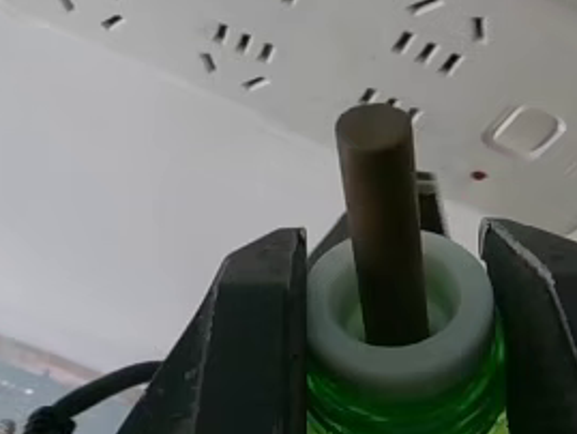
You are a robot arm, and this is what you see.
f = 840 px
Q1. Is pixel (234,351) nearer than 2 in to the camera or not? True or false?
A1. False

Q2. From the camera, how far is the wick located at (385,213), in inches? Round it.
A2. Around 3 in

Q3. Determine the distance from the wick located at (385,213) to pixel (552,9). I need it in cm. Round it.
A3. Around 11 cm

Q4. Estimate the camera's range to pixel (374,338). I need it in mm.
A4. Around 89 mm

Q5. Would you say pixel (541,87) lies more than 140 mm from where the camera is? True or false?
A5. True

